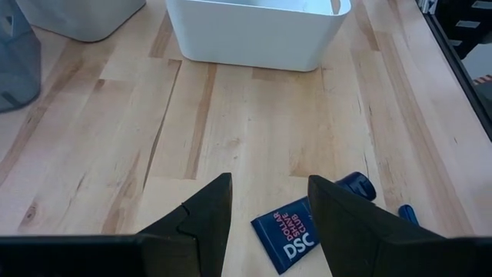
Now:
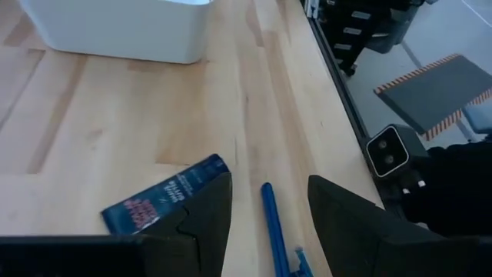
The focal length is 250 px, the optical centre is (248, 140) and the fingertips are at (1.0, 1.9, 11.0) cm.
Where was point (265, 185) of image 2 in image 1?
[405, 208]
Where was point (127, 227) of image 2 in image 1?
[277, 239]
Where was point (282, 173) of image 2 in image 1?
[418, 195]
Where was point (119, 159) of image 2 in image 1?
[259, 170]
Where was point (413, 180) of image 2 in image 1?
out of view
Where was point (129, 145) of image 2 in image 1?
[265, 155]
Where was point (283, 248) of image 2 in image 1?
out of view
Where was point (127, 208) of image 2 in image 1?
[276, 220]
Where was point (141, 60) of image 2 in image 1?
[263, 68]
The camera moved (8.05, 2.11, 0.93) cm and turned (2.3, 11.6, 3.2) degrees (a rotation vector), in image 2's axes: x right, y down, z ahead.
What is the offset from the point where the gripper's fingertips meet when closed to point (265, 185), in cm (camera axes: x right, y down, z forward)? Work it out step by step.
In image 1: (405, 208)
Lens distortion: small
With the camera's turn undone = (405, 208) rotated by (-2.3, -11.6, -3.2) degrees = (346, 205)
Parallax in x = 346 - 265 = 81 px
Pixels from centre = 346 - 248 = 98 px
Depth = (focal length * move right - pixels from centre * move ahead) / parallax = (250 * 8.05 - 98 * 0.93) / 81 = (2012.5 - 91.14) / 81 = 1921.36 / 81 = 23.7 cm
Right of the camera = (x - centre x) * depth / focal length = (265 - 248) * 23.7 / 250 = 1.6 cm
Down from the camera = (y - centre y) * depth / focal length = (185 - 140) * 23.7 / 250 = 4.3 cm
From the fingertips = (right, down, depth) - fingertips = (1.6, 4.3, 23.7) - (1.0, 1.9, 11.0) = (0.6, 2.4, 12.7) cm
If I closed now, would that point be between the fingertips? no
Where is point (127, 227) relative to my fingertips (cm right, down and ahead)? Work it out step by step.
In image 1: (277, 239)
Lens distortion: small
With the camera's turn undone = (277, 239) rotated by (-2.3, -11.6, -3.2) degrees = (232, 250)
Parallax in x = 232 - 127 = 105 px
Pixels from centre = 232 - 248 = -16 px
Depth = (focal length * move right - pixels from centre * move ahead) / parallax = (250 * 8.05 - (-16) * 0.93) / 105 = (2012.5 - (-14.88)) / 105 = 2027.38 / 105 = 19.3 cm
Right of the camera = (x - centre x) * depth / focal length = (127 - 248) * 19.3 / 250 = -9.3 cm
Down from the camera = (y - centre y) * depth / focal length = (227 - 140) * 19.3 / 250 = 6.7 cm
From the fingertips = (right, down, depth) - fingertips = (-9.3, 6.7, 19.3) - (1.0, 1.9, 11.0) = (-10.3, 4.8, 8.3) cm
If I closed now, would that point be between the fingertips? no
